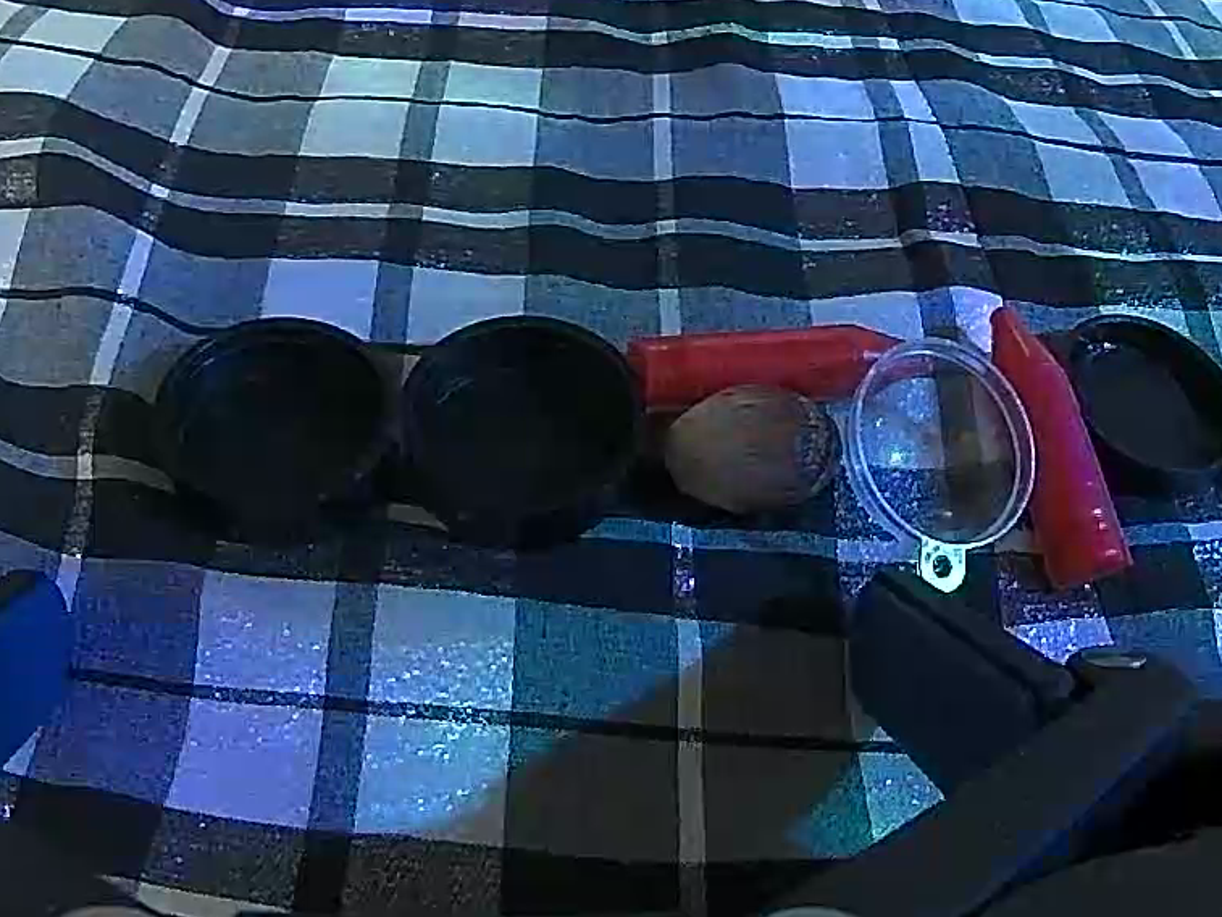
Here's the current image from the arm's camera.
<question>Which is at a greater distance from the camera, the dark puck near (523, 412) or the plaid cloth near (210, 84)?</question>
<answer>The plaid cloth</answer>
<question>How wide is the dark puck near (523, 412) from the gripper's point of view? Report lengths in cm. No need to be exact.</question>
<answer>3 cm</answer>
